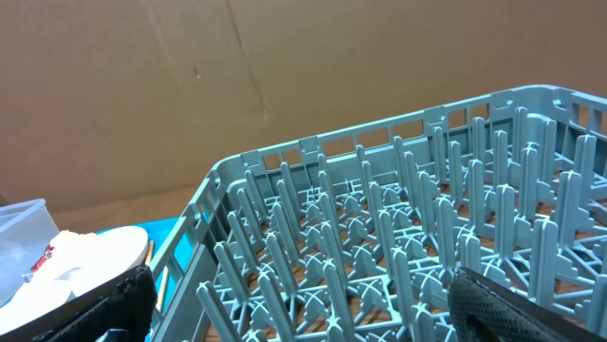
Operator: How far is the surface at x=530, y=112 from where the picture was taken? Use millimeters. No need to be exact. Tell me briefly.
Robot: Looks like 434 millimetres.
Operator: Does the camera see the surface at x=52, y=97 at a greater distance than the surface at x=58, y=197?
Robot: Nope
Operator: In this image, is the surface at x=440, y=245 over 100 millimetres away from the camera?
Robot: Yep
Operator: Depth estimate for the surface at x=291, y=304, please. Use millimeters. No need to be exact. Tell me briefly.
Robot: 305 millimetres.
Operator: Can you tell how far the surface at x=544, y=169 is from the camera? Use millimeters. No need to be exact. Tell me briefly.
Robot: The surface at x=544, y=169 sits about 387 millimetres away.
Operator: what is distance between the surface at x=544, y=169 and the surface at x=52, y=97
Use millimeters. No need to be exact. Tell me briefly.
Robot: It's about 888 millimetres.
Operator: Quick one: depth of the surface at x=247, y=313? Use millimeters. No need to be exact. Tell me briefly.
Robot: I'd estimate 315 millimetres.
